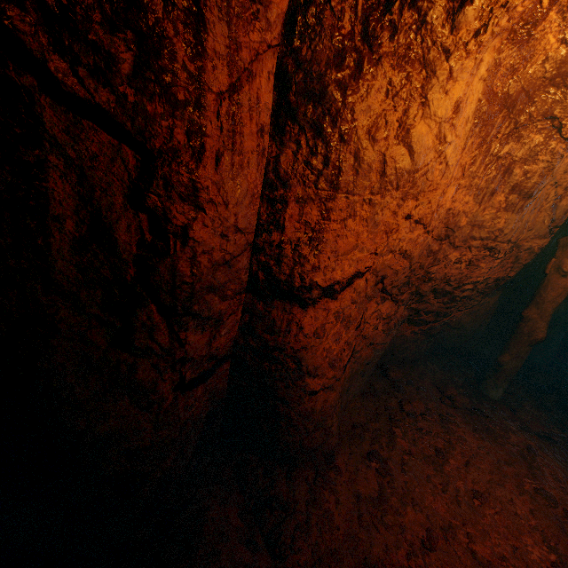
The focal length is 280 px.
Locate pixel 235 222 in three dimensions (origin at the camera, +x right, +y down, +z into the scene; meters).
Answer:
(-0.34, -0.44, 2.02)

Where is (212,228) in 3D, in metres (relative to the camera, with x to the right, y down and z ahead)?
(-0.47, -0.37, 1.88)

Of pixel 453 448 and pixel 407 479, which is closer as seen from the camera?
pixel 407 479

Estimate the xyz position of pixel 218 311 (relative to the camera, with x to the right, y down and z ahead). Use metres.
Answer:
(-0.52, 0.22, 2.27)

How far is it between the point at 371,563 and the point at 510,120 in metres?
4.33

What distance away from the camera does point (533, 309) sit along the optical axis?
4.27 m

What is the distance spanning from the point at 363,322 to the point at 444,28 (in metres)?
2.73

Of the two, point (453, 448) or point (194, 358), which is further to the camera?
point (453, 448)

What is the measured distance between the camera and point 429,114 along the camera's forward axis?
2340mm

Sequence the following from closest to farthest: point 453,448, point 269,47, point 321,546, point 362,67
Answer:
point 269,47 < point 362,67 < point 321,546 < point 453,448

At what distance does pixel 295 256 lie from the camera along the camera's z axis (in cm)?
234

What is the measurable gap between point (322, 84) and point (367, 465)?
3.62 metres

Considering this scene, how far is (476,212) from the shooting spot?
3.54 m

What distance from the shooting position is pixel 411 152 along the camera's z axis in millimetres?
2430

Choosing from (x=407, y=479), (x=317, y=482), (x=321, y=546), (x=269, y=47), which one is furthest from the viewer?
(x=407, y=479)

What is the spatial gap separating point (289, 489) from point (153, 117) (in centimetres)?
311

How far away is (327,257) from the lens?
246cm

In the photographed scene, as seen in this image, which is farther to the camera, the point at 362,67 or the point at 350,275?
the point at 350,275

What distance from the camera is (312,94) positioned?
2070 millimetres

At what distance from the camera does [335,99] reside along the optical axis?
2086 millimetres

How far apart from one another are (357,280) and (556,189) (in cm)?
324

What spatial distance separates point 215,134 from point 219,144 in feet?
0.19

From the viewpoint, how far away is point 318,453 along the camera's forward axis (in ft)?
9.58
